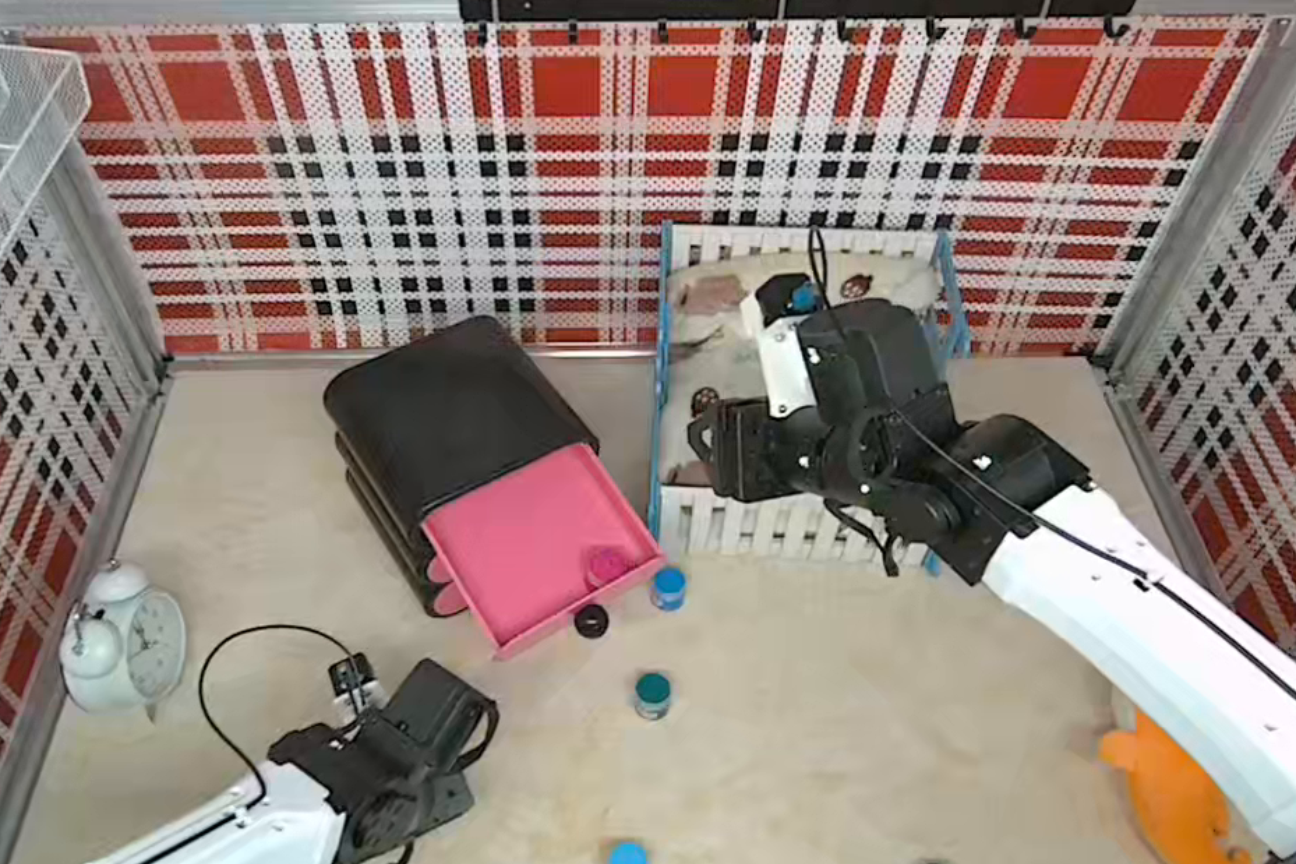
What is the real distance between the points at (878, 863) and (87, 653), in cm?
68.5
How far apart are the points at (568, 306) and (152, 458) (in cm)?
51.2
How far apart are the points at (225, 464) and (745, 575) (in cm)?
59.3
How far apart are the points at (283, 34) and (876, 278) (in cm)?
62.4
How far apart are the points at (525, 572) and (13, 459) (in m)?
0.529
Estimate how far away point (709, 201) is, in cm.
113.0
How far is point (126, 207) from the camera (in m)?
1.144
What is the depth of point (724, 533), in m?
1.029
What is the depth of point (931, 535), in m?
0.536
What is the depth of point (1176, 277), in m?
1.138
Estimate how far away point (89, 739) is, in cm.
91.2
